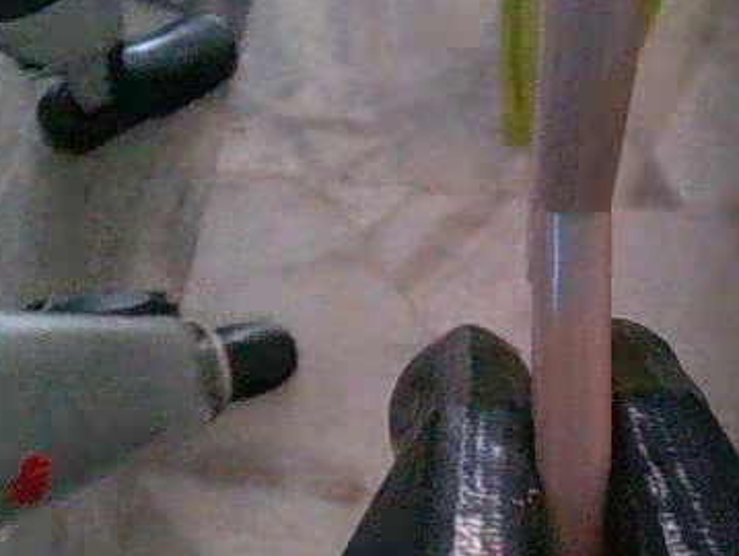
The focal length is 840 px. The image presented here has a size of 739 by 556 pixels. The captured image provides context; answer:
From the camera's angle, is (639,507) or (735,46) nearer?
(639,507)

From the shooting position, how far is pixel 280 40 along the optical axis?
2.569 feet

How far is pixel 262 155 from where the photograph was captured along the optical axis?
0.775m

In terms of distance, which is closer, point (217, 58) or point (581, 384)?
point (581, 384)

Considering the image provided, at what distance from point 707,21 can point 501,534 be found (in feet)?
2.784

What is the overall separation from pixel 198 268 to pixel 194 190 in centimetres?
7.1

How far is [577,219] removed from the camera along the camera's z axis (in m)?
0.072

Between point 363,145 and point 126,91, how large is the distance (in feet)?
0.670

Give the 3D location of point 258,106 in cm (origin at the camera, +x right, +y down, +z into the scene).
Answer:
(-9.9, -15.5, 77.9)

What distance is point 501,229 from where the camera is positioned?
76.5 centimetres

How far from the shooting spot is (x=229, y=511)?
0.752 m

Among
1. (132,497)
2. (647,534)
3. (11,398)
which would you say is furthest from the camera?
(132,497)

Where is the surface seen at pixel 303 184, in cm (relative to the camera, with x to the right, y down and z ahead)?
(-5.8, -8.4, 77.2)

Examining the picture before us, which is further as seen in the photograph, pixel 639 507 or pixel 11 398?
pixel 11 398

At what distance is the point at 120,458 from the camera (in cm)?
34.7

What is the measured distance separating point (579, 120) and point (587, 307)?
0.016 m

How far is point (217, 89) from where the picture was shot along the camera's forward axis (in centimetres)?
78.1

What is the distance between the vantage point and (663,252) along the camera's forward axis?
0.770 meters

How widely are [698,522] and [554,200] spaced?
1.17 inches

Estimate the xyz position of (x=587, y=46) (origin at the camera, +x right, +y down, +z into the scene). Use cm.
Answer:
(1.8, -1.9, 6.7)

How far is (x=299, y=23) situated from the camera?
2.572ft

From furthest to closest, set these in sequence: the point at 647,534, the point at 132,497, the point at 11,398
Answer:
the point at 132,497 → the point at 11,398 → the point at 647,534

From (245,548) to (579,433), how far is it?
2.395 feet
